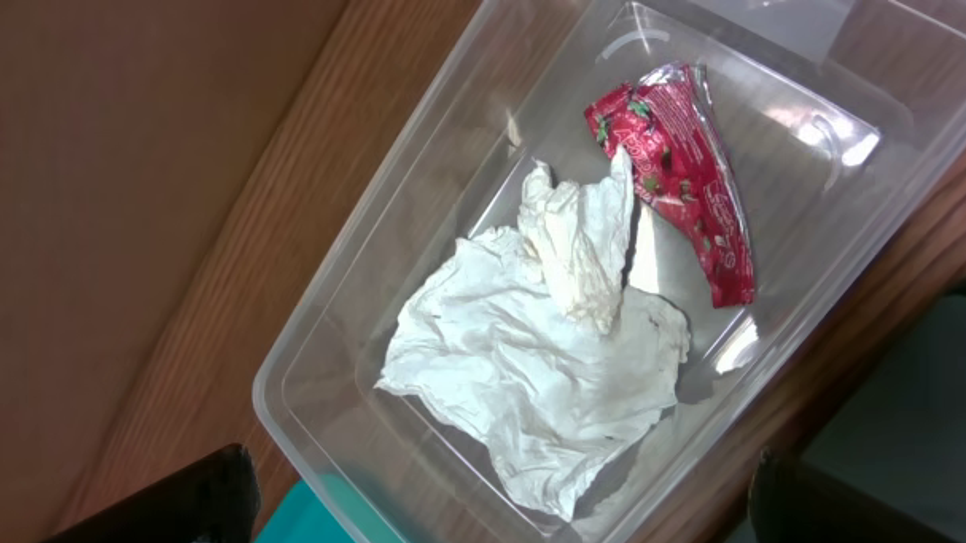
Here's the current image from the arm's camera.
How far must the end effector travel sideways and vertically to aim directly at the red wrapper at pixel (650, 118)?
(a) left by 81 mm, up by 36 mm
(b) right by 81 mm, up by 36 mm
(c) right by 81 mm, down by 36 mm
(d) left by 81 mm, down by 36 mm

(b)

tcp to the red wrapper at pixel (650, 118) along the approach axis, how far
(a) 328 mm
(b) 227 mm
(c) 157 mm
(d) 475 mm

(b)

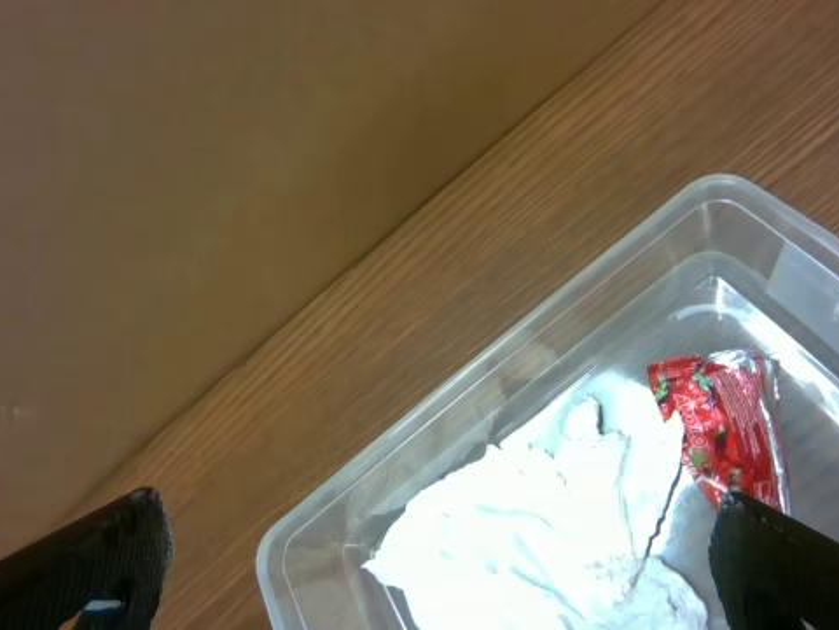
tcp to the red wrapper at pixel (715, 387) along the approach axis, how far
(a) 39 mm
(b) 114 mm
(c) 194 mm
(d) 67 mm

(c)

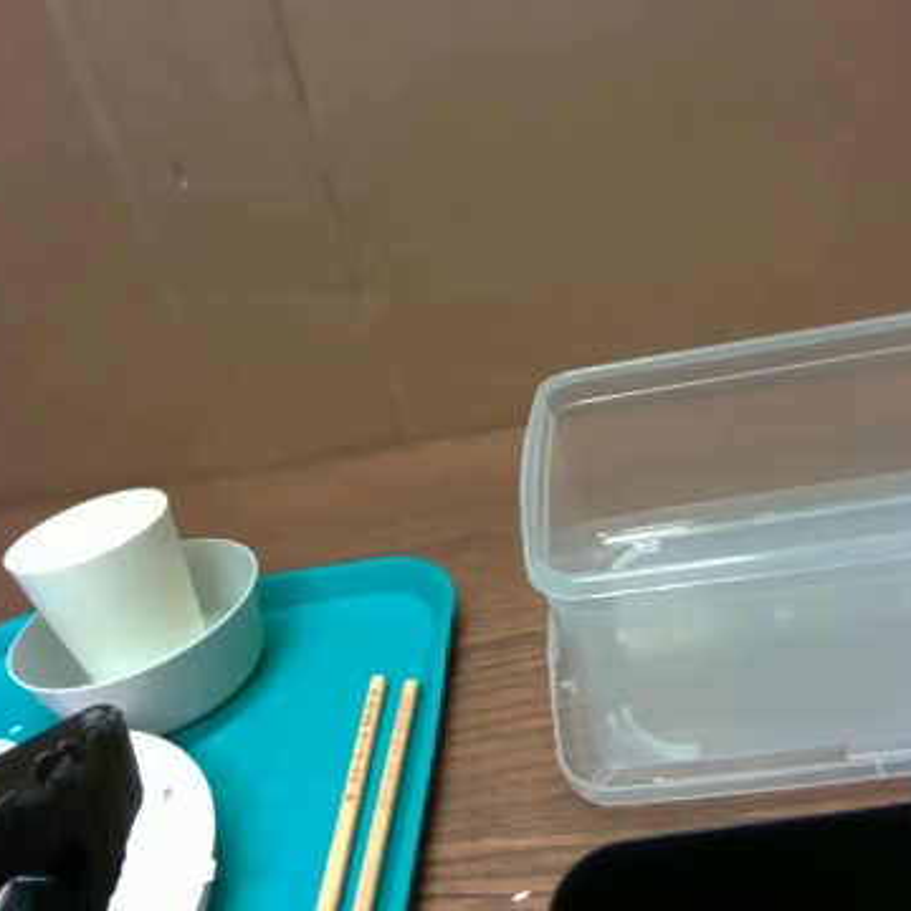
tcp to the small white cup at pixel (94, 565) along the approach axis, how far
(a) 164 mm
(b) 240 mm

(b)

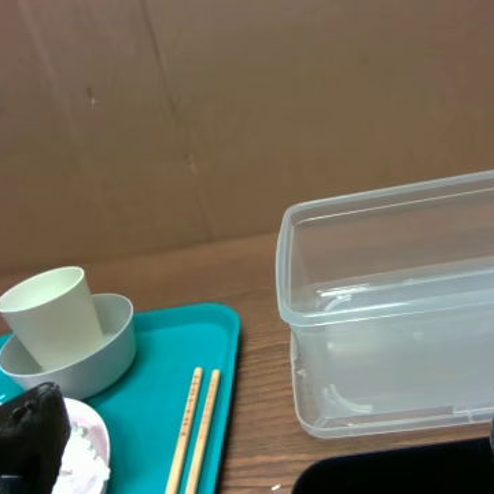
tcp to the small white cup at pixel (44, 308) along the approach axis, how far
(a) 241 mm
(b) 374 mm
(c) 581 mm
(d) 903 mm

(a)

